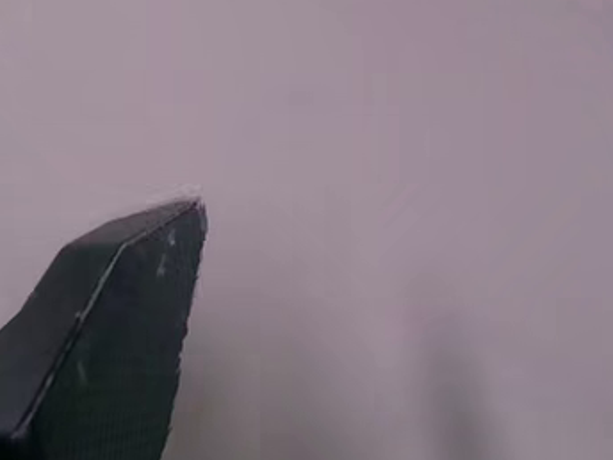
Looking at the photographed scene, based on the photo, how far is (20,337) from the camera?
67 millimetres

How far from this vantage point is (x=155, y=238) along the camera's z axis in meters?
0.09

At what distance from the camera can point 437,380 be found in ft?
0.68

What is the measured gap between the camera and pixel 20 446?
60 millimetres

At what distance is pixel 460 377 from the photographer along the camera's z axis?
0.21 m

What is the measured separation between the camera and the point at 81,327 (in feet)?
0.22

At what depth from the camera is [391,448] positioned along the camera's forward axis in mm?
184

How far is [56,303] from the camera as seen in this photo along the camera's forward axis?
7.0 cm
